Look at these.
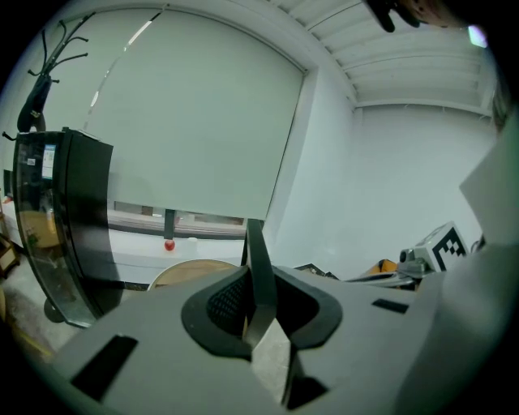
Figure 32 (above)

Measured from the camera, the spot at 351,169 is 151 cm away.
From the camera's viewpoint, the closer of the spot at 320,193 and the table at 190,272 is the table at 190,272.
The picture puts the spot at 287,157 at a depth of 116 cm.
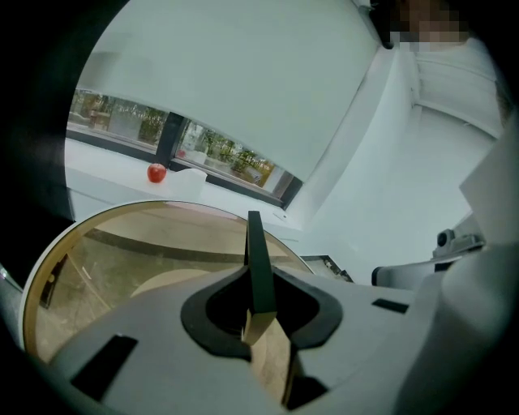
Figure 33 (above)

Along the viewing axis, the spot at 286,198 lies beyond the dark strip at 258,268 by 92 cm.
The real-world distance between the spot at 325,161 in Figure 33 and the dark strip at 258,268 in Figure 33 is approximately 93 cm.
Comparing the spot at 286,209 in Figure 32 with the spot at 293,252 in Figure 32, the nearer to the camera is the spot at 286,209 in Figure 32.
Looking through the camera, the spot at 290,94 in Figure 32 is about 101 cm away.
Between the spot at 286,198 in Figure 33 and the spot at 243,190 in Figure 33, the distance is 39 cm.
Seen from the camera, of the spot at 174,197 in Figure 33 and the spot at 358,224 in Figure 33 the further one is the spot at 358,224 in Figure 33.
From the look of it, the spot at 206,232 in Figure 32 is 112 cm from the camera.
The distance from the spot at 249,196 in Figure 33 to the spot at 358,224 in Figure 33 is 146 cm.
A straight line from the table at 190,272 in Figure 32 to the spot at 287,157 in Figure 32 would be 125 cm long.
